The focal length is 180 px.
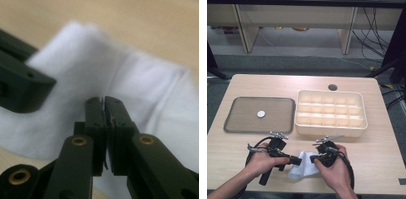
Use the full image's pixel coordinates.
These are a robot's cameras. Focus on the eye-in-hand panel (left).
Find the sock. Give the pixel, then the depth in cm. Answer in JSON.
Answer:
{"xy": [142, 95], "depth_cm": 13.2}

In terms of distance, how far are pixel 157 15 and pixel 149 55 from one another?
0.03 metres

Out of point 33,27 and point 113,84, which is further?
point 33,27

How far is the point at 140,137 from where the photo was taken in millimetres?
70

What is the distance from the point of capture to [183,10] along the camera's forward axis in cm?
13.7

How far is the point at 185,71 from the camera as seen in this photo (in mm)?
128

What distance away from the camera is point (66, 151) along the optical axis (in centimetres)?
6.1

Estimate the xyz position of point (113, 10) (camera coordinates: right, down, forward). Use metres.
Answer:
(0.011, -0.075, 0.153)

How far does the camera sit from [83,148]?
0.06 meters

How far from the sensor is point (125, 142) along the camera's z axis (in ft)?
0.24

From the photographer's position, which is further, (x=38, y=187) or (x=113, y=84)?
(x=113, y=84)

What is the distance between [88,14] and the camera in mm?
158

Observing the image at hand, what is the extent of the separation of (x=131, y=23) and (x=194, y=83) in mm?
66

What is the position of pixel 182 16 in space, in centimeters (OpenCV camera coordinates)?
(6.0, -6.1, 13.6)

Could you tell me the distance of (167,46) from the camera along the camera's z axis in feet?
0.44

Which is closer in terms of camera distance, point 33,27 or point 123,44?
point 123,44

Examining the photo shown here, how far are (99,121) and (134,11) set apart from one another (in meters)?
0.11
